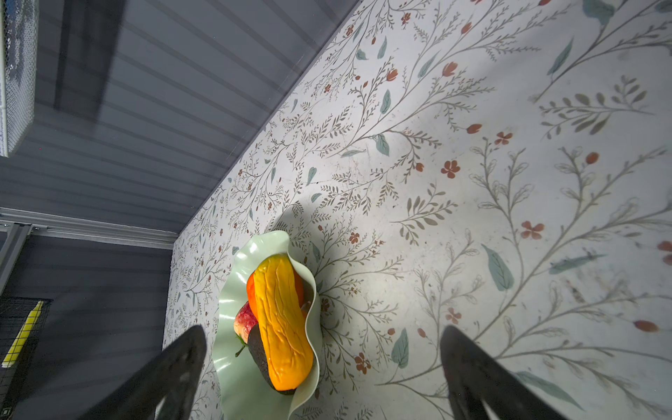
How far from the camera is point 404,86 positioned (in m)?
0.287

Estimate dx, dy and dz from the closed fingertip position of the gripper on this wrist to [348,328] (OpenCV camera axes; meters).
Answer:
(0.029, 0.082, 0.176)

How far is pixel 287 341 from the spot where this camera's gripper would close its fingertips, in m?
0.146

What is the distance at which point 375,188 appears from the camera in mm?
286

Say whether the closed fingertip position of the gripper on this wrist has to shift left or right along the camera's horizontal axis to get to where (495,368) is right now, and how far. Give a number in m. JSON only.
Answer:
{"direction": "right", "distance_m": 0.053}

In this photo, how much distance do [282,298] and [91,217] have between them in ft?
2.778

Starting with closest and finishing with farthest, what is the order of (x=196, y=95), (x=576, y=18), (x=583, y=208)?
1. (x=583, y=208)
2. (x=576, y=18)
3. (x=196, y=95)

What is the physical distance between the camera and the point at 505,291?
17.9cm

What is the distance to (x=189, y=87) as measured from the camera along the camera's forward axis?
480 millimetres

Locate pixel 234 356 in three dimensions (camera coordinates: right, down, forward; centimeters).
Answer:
(-13.0, 20.8, 34.3)

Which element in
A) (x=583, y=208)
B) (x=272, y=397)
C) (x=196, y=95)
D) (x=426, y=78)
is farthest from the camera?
(x=196, y=95)

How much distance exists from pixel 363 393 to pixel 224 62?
54.1 cm

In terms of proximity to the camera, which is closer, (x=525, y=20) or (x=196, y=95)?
(x=525, y=20)

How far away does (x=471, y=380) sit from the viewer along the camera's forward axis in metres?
0.078

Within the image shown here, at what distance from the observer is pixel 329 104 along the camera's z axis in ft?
1.263

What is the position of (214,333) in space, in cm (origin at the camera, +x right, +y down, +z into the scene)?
(-23.3, 25.6, 50.0)

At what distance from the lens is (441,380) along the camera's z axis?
196mm

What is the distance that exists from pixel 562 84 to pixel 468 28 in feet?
0.366

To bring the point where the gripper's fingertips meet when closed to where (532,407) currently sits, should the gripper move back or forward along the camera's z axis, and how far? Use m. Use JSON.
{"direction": "back", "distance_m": 0.036}

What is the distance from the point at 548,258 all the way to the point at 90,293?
3.377ft

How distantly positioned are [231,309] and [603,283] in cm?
40.7

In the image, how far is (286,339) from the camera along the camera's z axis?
0.220m

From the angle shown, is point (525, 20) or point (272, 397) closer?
point (525, 20)

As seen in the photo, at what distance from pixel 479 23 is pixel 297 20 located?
0.312 m

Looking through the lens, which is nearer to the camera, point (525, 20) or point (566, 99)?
point (566, 99)

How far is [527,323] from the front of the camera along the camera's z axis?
16.7cm

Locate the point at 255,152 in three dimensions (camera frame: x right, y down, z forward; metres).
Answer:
(-0.159, -0.112, 0.545)
